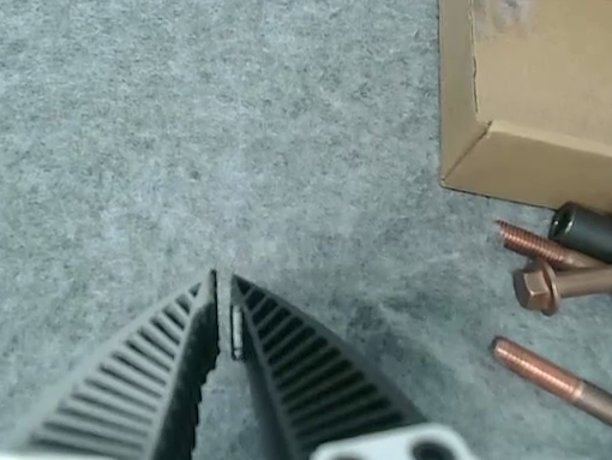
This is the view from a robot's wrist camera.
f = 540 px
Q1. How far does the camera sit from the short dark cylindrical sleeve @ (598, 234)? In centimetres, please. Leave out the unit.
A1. 20.7

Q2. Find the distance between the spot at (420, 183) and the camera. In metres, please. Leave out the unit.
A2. 0.222

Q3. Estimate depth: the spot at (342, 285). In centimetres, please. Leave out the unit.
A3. 19.4

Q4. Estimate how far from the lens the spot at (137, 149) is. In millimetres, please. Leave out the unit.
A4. 208

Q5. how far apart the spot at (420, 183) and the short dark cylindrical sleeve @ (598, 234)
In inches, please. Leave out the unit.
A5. 2.6

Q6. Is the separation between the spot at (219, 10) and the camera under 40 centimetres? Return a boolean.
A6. True

